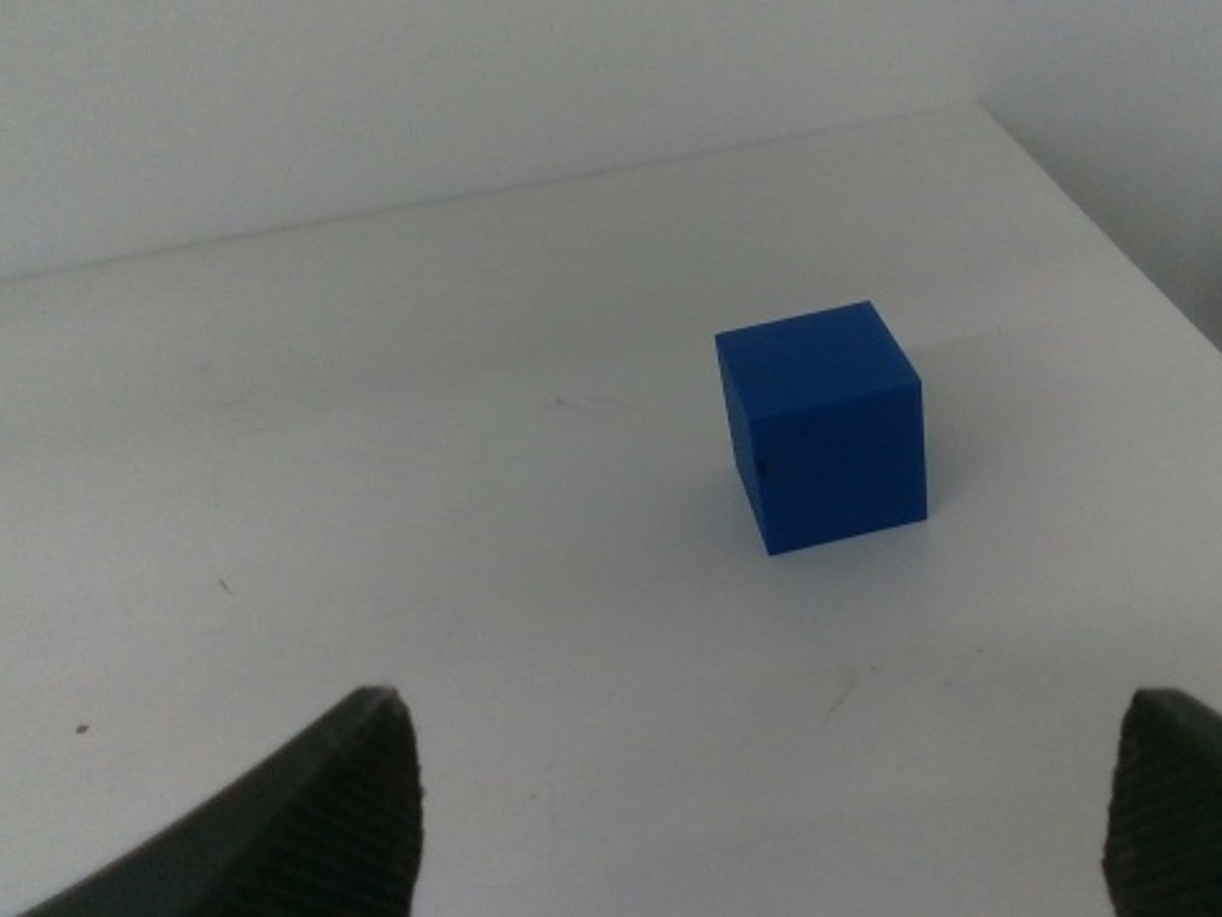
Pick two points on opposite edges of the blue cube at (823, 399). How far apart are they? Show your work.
Real size ≈ 7.0 cm
Edges: (805, 314), (853, 536)
Size in the image = √((853 − 805)² + (536 − 314)²) = 227 px
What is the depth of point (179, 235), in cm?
62.4
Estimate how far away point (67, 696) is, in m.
0.346
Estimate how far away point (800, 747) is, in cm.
28.6
